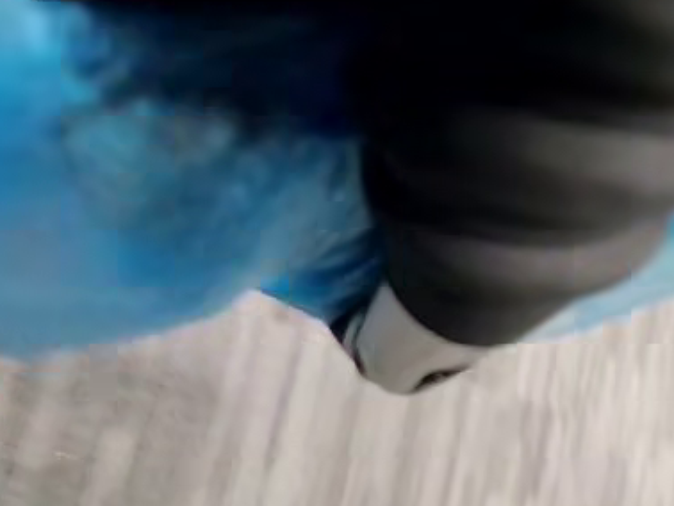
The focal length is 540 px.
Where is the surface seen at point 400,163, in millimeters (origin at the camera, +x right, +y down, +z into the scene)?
(7, -9, 61)

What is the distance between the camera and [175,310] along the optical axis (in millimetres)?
89

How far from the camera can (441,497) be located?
857mm

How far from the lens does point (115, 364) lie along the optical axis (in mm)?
566

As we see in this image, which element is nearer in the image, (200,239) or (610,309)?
(200,239)

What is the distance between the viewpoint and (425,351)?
0.271ft

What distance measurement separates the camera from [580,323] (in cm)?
13.2

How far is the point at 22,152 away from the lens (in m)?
0.054

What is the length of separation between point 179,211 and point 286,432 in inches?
26.93

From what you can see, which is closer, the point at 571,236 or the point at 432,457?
the point at 571,236

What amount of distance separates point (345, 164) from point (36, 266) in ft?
0.145

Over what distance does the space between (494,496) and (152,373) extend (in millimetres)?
667

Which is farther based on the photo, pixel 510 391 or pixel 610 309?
pixel 510 391

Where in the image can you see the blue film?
(40, 191)

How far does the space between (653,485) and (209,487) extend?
44.99 inches

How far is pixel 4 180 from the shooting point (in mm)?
55

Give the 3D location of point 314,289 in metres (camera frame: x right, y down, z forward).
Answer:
(-0.004, 0.007, 0.106)

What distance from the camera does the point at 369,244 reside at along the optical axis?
9.8cm
